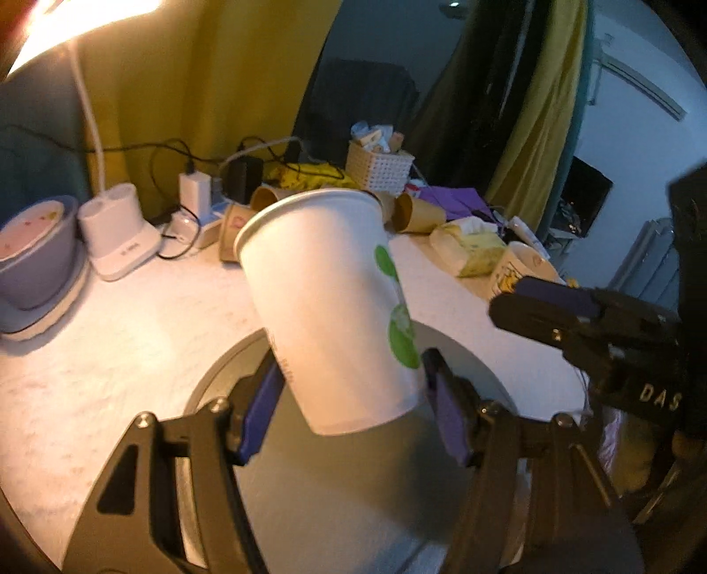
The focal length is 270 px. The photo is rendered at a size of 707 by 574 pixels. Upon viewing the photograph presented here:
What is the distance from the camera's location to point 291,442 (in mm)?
167

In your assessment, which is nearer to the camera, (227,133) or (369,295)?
(369,295)

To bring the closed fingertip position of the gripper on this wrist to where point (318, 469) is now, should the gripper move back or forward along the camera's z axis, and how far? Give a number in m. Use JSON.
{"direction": "forward", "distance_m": 0.026}

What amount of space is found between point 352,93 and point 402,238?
42.9 centimetres

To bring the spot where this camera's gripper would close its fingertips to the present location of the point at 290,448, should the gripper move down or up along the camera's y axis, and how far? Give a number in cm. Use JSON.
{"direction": "down", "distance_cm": 8.1}

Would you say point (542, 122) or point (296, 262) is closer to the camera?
point (296, 262)

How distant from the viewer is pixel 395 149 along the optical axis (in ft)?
1.544

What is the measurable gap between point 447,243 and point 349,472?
35.7 cm

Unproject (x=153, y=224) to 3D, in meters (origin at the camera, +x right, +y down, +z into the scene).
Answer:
(-0.283, -0.087, 0.305)

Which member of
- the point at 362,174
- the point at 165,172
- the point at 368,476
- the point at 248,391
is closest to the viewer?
the point at 248,391

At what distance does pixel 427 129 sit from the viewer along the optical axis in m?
0.873

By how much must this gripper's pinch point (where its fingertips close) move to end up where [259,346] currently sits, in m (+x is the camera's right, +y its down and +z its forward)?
(-0.080, 0.019, 0.093)

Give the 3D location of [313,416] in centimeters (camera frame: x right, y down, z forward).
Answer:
(-1.4, 5.0, 9.3)

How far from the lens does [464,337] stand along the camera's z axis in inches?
12.07

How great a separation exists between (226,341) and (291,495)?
0.144 m

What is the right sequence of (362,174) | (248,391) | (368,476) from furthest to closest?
(362,174), (368,476), (248,391)

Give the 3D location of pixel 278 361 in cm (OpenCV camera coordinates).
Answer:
(-2.9, 3.1, 10.3)

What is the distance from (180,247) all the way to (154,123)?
17.6cm

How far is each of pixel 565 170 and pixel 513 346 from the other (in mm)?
1121

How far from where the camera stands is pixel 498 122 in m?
0.875

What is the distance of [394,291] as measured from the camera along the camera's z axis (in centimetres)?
10.5

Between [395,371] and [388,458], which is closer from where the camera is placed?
[395,371]

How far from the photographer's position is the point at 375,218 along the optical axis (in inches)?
4.36

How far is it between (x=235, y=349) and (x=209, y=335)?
0.103 ft

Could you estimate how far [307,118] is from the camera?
52.4 cm

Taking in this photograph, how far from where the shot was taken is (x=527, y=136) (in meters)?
0.822

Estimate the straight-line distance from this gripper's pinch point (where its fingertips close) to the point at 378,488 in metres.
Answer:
0.114
